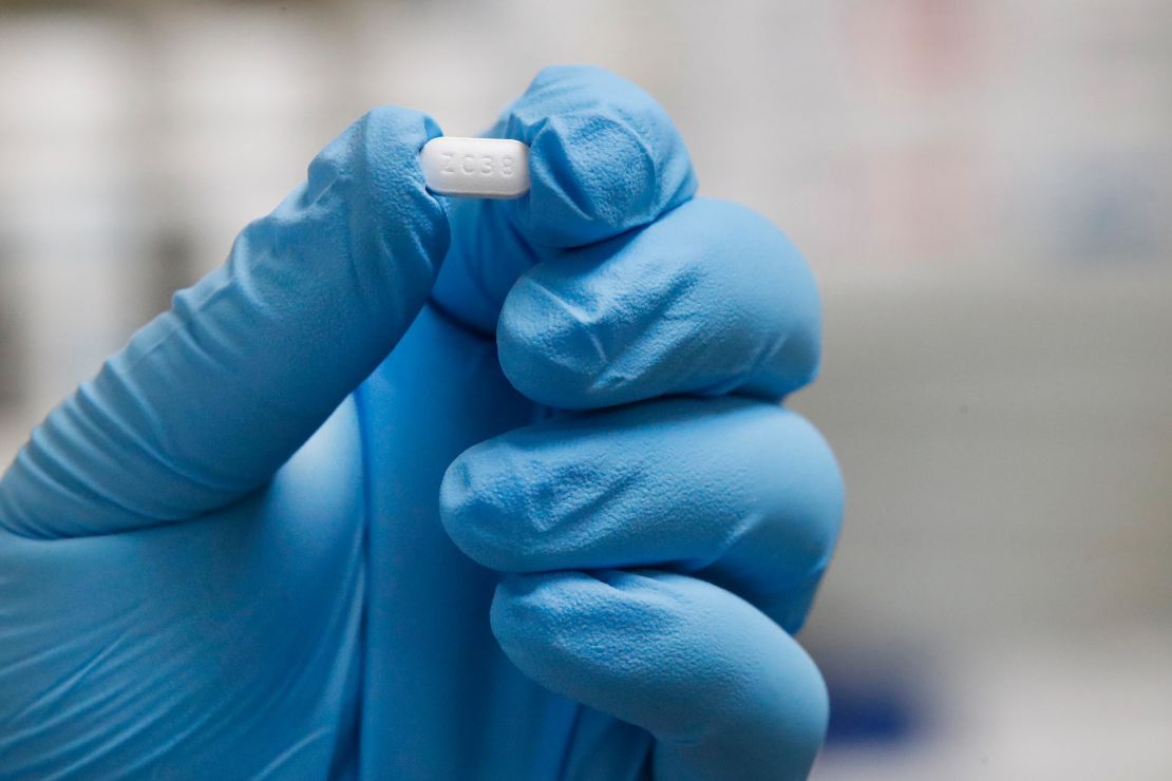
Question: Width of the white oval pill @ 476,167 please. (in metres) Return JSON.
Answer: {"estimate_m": 0.007}

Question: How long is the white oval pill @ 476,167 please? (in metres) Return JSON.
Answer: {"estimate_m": 0.013}

